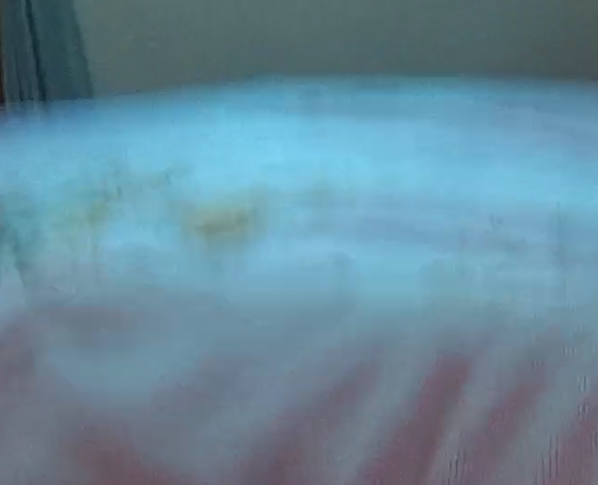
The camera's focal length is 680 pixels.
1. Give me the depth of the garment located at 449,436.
~17.1 centimeters
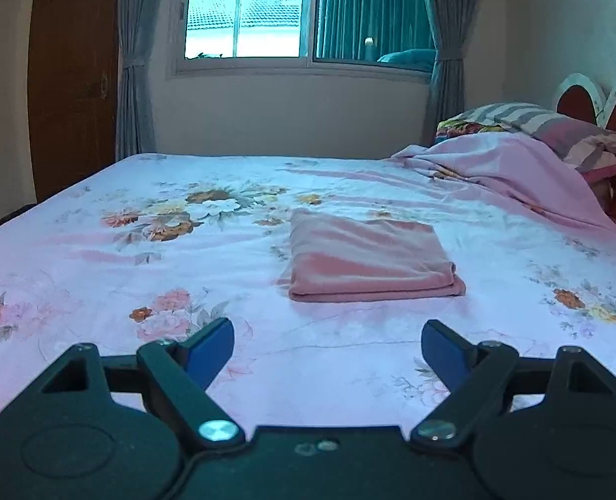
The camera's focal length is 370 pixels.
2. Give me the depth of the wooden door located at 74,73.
~176.7 centimeters
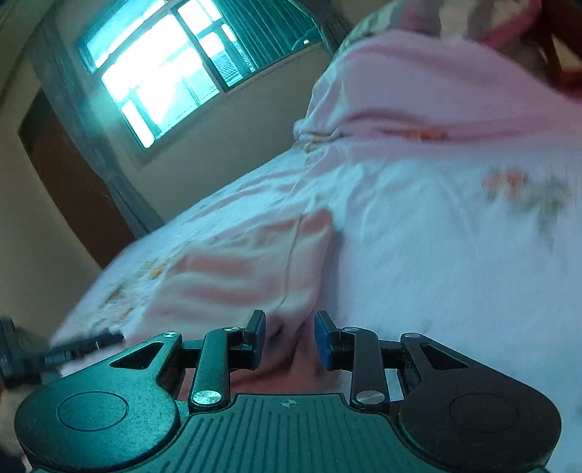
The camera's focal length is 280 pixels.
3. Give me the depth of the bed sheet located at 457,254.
~18.2 centimeters
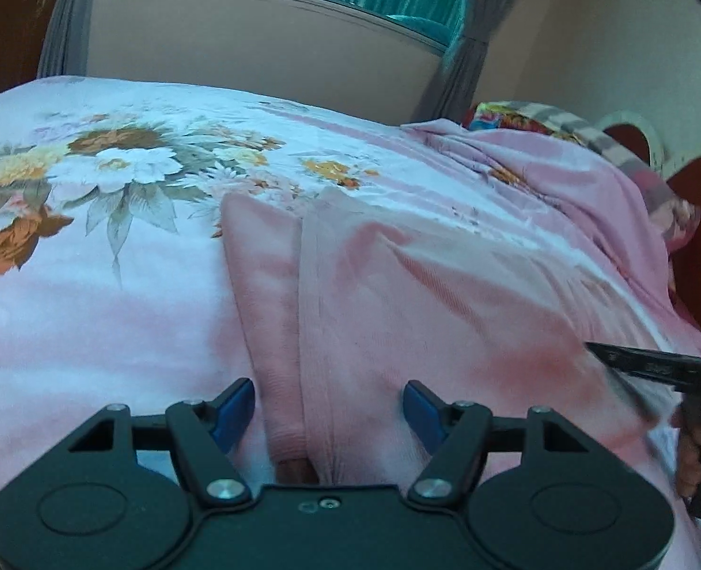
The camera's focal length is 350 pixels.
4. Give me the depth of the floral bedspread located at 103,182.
~22.1 centimeters
